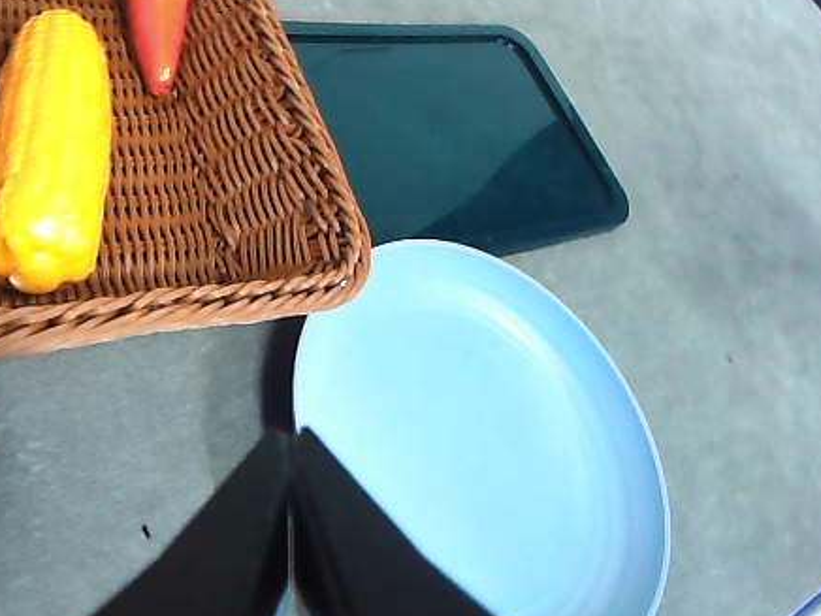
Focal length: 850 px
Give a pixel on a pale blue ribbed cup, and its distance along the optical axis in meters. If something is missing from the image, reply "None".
None
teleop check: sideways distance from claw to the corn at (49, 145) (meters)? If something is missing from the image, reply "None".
Left by 0.09 m.
